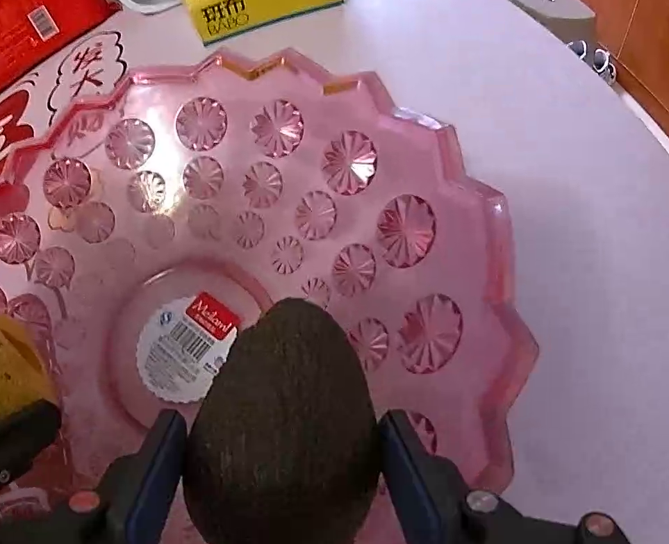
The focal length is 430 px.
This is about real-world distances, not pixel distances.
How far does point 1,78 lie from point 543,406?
0.57 meters

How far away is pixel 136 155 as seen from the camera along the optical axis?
206mm

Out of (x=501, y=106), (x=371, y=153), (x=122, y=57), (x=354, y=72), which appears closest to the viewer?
(x=371, y=153)

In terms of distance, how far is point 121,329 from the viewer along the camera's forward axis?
7.79 inches

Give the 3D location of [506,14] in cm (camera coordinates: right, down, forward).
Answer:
(16.5, -23.7, 31.6)

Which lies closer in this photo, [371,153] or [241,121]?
[371,153]

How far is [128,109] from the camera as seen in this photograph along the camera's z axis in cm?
19.8

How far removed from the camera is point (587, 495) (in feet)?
0.49

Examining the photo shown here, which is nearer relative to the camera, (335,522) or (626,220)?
(335,522)

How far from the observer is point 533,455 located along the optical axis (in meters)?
0.16

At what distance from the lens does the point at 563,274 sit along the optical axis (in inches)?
7.85

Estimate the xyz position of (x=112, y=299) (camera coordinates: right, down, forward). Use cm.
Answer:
(-11.8, 1.3, 20.5)

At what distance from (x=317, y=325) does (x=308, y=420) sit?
2.8cm

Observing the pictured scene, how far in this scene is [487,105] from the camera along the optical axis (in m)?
0.26

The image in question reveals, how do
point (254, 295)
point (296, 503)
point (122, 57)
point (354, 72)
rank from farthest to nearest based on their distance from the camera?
point (122, 57) → point (354, 72) → point (254, 295) → point (296, 503)

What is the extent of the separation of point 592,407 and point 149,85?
27.5 cm

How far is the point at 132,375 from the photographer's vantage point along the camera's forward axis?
0.610ft

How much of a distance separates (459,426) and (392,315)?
5.5 centimetres

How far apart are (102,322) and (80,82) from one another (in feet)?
0.89

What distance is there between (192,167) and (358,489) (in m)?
0.18

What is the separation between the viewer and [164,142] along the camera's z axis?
0.676 ft

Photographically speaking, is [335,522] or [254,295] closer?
[335,522]

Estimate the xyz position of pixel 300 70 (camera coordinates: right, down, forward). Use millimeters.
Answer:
(-14, -95, 183)
